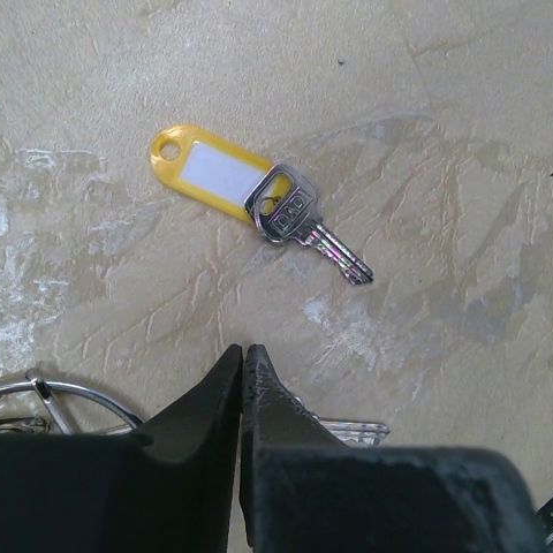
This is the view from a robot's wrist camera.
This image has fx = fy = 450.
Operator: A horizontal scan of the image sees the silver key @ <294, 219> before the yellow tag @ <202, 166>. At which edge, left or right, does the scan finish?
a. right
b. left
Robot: b.
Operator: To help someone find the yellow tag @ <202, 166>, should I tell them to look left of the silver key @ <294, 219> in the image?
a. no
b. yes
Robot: b.
